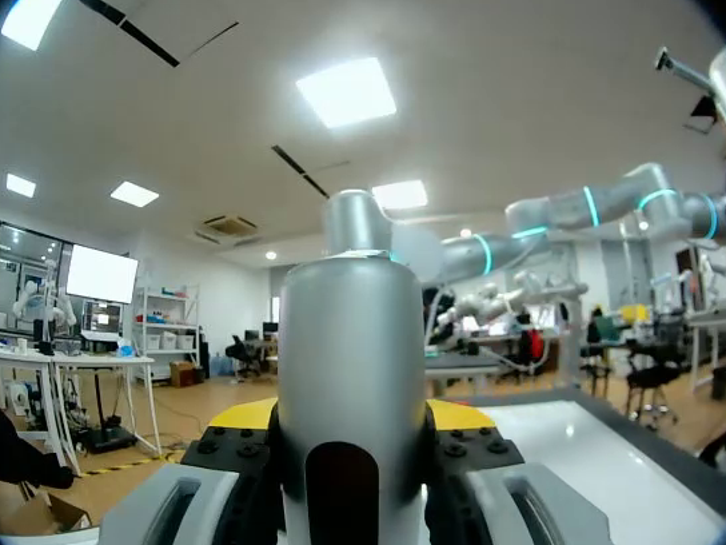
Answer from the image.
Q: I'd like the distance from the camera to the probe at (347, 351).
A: Around 7.6 cm.
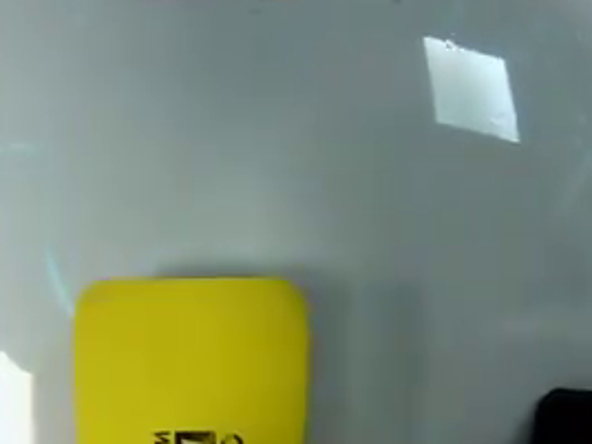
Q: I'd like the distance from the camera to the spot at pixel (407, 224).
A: Around 13.5 cm.
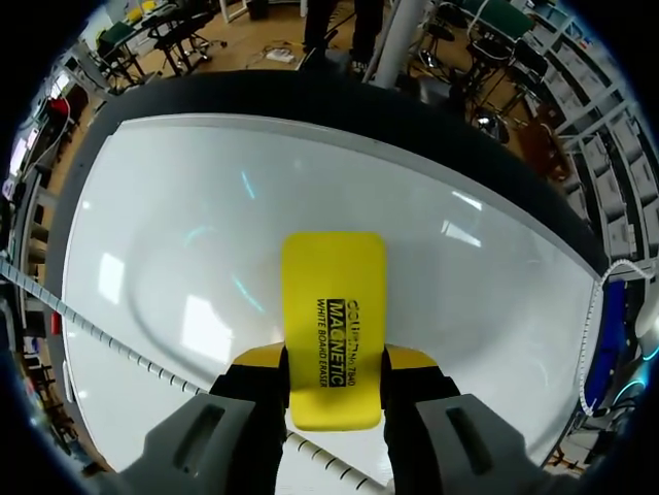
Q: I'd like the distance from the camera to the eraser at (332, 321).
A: Around 8.8 cm.
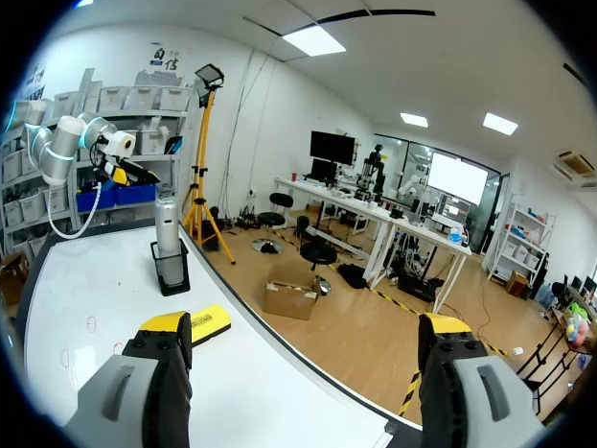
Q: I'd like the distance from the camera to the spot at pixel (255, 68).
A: Around 226.0 cm.
